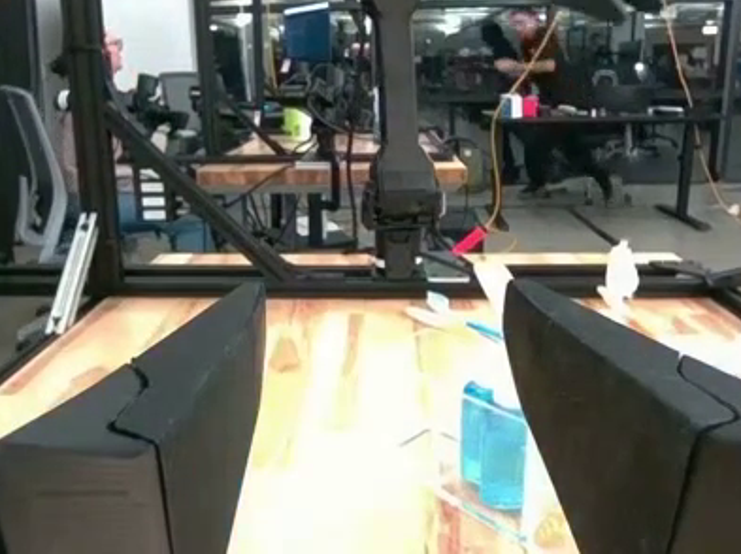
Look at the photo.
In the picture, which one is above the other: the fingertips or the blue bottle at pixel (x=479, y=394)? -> The fingertips
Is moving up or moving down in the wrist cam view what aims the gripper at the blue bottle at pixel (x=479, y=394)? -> Down
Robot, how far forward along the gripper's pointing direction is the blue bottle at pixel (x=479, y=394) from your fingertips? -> 22.4 cm
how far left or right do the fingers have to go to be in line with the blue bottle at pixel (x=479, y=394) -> Right by 7.7 cm
